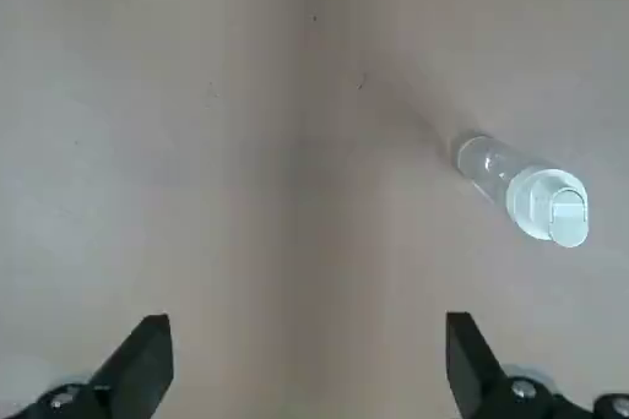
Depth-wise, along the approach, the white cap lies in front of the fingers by 8.4 inches.
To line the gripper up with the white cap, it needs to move 6.6 inches to the right.
